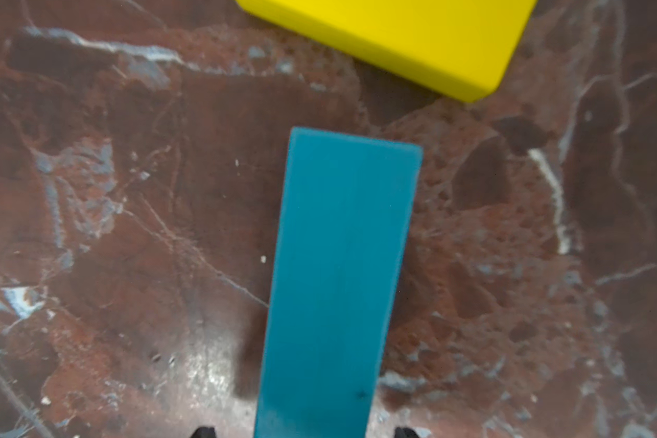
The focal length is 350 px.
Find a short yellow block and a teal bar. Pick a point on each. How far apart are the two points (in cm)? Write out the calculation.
Short yellow block: pixel (398, 2), depth ≈ 7.0 cm
Teal bar: pixel (338, 305), depth ≈ 8.2 cm
Difference in the image plane ≈ 5.9 cm
Depth difference = 8.2 - 7.0 = 1.2 cm
Straight-line distance = √(difference in the image plane² + depth difference²) = √(5.9² + 1.2²) = 6.0 cm
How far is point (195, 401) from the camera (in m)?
0.111
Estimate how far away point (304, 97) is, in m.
0.090
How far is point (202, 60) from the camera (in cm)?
9.0
